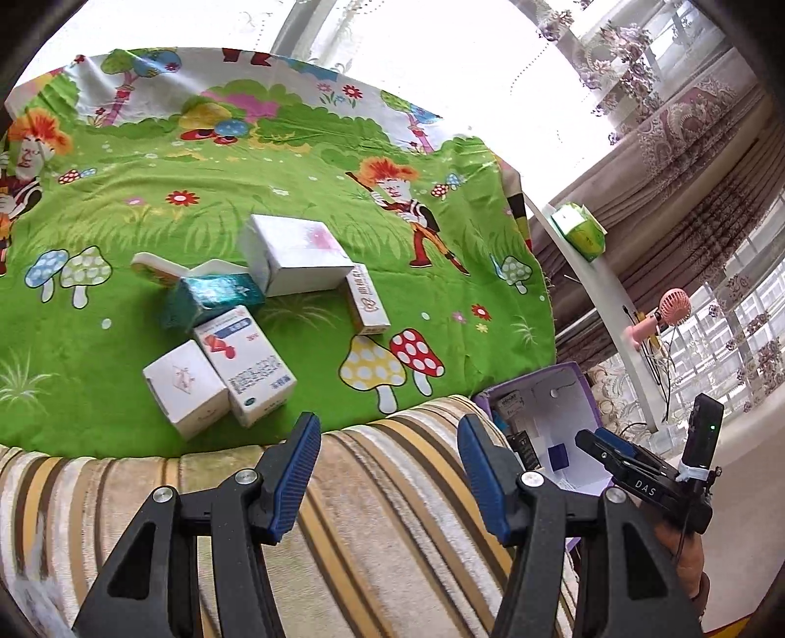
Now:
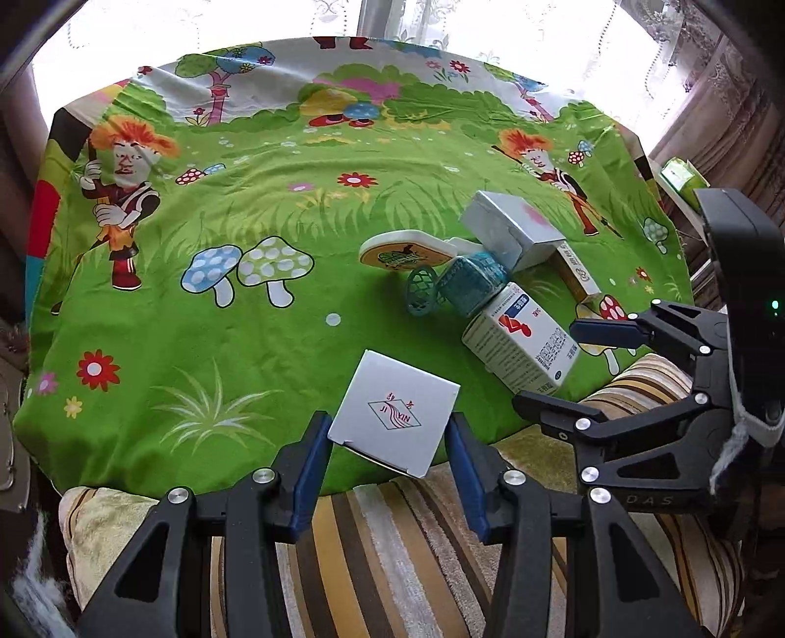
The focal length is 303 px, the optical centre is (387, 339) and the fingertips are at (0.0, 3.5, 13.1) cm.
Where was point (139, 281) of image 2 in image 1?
[5, 270]
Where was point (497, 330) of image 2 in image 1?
[201, 348]
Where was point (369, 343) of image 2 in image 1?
[123, 346]
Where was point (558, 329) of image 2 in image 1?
[273, 356]
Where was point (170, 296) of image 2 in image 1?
[16, 287]
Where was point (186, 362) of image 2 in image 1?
[13, 341]
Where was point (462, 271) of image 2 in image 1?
[182, 290]
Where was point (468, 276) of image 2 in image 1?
[184, 295]
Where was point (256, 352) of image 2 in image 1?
[53, 341]
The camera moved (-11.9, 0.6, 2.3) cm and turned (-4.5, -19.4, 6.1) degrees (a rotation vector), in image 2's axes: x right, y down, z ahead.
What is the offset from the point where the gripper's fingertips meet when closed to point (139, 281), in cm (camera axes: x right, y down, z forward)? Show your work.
Match in image 1: (5, 270)
Lens distortion: too large to triangulate
Estimated depth ≈ 17.7 cm
Right of the camera ≈ -19.6 cm
Down from the camera ≈ -4.6 cm
Offset = (right, down, depth) - fingertips = (-19.6, -4.6, 17.7) - (0.0, 3.5, 13.1) = (-19.6, -8.1, 4.6) cm
Between the fingers? no
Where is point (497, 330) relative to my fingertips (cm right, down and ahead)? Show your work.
Match in image 1: (201, 348)
Lens distortion: too large to triangulate
Estimated depth ≈ 17.1 cm
Right of the camera ≈ 6.5 cm
Down from the camera ≈ -0.5 cm
Offset = (right, down, depth) - fingertips = (6.5, -0.5, 17.1) - (0.0, 3.5, 13.1) = (6.5, -4.0, 4.0) cm
Between the fingers? no
